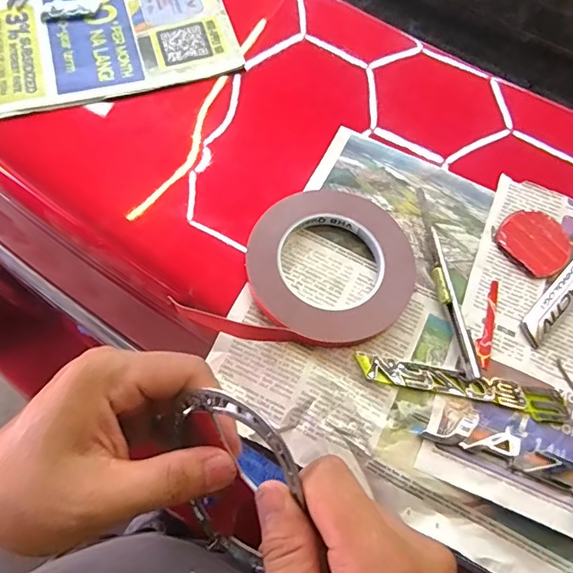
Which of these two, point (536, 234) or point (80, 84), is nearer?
point (536, 234)

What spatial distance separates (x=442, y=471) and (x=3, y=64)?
0.496m

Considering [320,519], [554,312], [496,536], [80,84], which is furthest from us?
[80,84]

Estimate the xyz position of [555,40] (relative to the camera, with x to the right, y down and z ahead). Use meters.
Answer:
(0.260, -0.237, 0.459)

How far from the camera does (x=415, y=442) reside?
12.73 inches

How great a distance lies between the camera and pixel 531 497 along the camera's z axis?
1.020 ft

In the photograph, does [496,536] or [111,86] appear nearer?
[496,536]

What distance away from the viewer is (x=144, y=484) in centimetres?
21.2

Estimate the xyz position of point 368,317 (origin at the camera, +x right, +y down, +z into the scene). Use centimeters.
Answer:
(6.0, 2.2, 34.7)

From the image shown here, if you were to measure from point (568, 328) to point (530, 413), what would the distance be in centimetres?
8.1

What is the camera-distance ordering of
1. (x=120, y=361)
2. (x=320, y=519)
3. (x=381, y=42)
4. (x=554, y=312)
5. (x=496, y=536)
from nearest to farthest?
(x=320, y=519) < (x=120, y=361) < (x=496, y=536) < (x=554, y=312) < (x=381, y=42)

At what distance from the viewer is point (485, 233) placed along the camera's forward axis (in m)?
0.395

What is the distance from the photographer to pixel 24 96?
42.5 centimetres

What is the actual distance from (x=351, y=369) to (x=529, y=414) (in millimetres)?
128

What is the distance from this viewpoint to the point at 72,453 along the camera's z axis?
0.701 feet

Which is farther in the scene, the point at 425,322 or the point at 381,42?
the point at 381,42

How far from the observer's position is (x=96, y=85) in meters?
0.435

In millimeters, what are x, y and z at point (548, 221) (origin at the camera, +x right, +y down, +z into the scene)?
(216, -53, 394)

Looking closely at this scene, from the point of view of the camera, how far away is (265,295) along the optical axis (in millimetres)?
347

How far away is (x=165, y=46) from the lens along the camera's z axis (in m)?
0.455

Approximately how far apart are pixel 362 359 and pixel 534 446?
5.09 inches

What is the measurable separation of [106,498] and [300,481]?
0.270 feet

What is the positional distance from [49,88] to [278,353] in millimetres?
312
